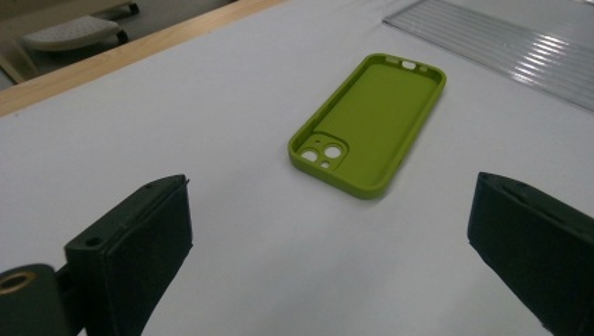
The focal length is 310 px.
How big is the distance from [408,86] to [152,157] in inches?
8.92

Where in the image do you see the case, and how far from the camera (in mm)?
(369,132), 240 mm

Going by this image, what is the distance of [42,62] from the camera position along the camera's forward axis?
60.22 inches

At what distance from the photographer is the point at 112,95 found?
11.59 inches

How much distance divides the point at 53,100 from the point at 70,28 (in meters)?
1.60

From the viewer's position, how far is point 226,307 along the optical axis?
16.5 cm

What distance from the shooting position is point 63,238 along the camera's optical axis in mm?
198

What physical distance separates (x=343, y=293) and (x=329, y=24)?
30.4 cm

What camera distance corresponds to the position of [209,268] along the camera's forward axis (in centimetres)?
18.0

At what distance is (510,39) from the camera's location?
0.31 metres

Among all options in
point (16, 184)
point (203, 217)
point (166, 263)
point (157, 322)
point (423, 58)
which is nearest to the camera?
point (166, 263)

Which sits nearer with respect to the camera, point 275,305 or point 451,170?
point 275,305

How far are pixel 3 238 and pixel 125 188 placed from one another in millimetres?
79

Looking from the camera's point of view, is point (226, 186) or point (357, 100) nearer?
point (226, 186)

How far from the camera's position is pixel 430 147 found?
0.23 meters

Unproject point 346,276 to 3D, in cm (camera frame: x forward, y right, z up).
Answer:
(17.2, 2.8, -6.1)

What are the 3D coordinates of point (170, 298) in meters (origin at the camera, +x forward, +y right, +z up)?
(0.170, -0.072, -0.074)

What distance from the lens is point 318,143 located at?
23.7 cm
